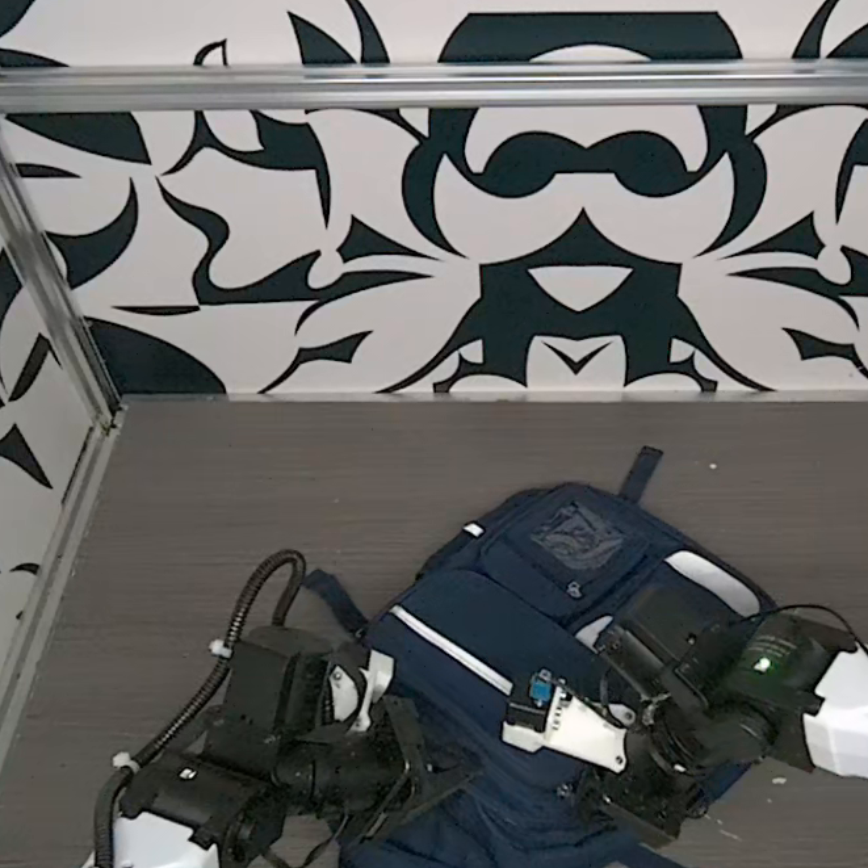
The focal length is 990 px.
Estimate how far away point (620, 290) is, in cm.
117.7
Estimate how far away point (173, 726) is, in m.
0.642
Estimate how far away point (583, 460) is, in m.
1.167
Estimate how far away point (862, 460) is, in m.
1.228
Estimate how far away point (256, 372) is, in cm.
126.5
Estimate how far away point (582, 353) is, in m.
1.251
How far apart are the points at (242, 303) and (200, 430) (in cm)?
17.8
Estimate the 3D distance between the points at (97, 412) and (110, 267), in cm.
21.7
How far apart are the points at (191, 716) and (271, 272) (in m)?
0.648
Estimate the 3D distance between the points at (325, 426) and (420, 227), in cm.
28.9
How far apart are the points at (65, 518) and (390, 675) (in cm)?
61.5
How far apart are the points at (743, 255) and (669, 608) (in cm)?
62.9
